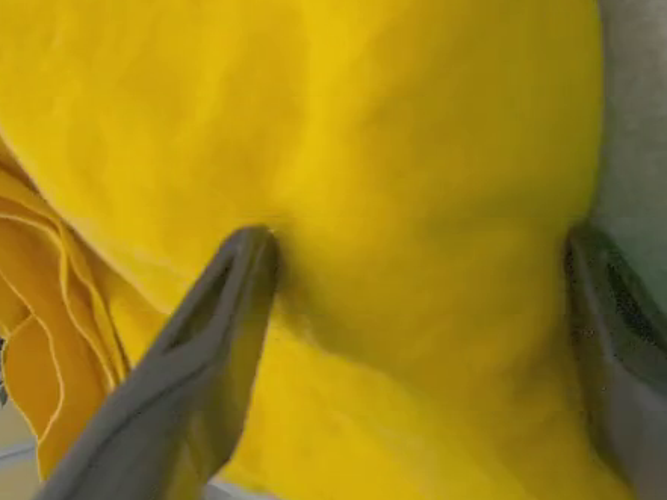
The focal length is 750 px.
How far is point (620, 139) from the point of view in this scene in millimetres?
99

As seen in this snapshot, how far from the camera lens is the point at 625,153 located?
9.9 centimetres

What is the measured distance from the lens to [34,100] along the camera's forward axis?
0.140 meters

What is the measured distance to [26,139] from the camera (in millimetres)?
142

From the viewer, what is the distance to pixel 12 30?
14.1 cm

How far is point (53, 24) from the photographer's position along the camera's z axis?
0.448ft

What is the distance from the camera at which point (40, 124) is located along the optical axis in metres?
0.140

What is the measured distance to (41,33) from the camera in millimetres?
138
